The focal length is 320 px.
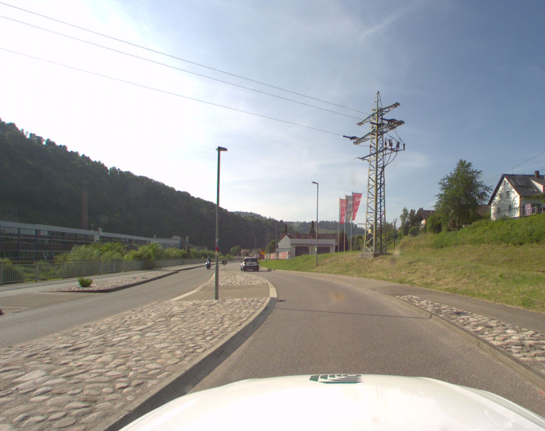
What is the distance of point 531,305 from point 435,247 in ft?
175

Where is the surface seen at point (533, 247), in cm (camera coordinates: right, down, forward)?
(2528, 284, 2656)

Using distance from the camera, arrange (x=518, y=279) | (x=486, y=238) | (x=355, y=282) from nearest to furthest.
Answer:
1. (x=518, y=279)
2. (x=355, y=282)
3. (x=486, y=238)

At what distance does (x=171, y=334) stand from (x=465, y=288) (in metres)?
9.21

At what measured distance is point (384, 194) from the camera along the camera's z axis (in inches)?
972

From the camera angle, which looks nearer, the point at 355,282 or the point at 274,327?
the point at 274,327

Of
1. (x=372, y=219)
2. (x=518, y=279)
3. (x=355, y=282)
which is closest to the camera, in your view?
(x=518, y=279)

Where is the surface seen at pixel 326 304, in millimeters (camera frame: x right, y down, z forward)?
(1671, 2664, 9287)

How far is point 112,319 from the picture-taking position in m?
7.42

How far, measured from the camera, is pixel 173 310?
826 cm

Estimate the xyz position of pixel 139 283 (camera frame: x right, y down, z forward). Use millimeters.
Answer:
(-7968, 4216, 20998)

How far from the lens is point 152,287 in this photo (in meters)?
17.9

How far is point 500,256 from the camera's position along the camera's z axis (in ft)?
97.1

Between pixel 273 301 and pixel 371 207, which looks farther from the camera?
pixel 371 207

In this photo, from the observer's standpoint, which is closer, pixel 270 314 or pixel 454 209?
pixel 270 314

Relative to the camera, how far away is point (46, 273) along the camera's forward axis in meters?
21.8

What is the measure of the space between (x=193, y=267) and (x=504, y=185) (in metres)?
57.1

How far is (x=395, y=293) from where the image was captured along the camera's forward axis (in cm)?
1052

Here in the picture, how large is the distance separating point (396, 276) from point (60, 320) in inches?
548

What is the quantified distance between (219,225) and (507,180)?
62.3 metres

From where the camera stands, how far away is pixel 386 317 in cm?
692

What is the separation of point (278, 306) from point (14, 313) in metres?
7.65

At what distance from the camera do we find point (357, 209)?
36258 millimetres
